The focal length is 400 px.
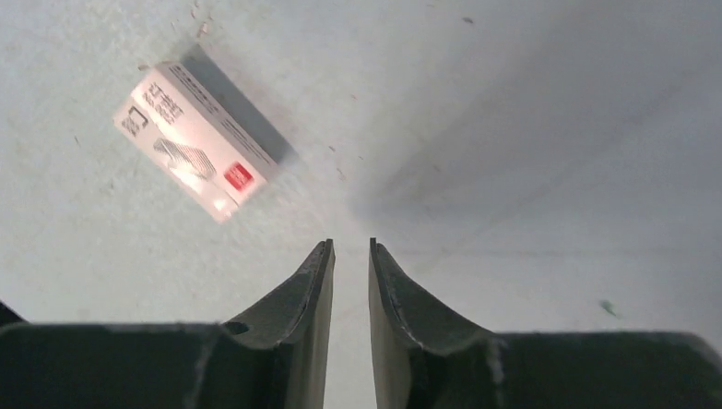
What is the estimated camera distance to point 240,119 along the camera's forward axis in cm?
15.5

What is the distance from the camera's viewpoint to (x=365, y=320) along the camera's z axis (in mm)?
191

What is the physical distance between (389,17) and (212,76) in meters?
0.07

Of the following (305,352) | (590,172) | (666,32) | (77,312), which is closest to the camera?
(305,352)

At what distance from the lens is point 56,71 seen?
0.15 m

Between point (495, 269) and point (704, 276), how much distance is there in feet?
0.28

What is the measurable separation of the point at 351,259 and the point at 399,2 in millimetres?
104

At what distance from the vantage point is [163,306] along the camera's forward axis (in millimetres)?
198

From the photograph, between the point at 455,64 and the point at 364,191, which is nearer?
the point at 455,64

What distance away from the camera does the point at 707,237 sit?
0.521 feet

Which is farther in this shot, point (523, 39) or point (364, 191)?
point (364, 191)

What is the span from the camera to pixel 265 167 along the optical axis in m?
0.15

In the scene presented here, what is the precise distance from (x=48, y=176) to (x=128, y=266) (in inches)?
2.07

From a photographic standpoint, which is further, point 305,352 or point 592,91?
point 592,91

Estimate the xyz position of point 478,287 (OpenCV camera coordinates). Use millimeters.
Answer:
(52, 37, 178)

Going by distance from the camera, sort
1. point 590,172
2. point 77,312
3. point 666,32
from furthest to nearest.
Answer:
1. point 77,312
2. point 590,172
3. point 666,32

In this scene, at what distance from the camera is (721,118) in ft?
0.46

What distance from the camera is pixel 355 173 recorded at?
16.0cm

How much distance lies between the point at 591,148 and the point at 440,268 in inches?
2.97

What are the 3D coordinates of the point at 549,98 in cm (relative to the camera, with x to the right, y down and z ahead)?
(6.7, -3.8, 14.2)

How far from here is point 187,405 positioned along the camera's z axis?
30mm

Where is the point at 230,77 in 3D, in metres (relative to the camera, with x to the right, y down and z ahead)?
(-0.049, -0.048, 0.148)

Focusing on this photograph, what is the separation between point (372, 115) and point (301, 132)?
0.03 m
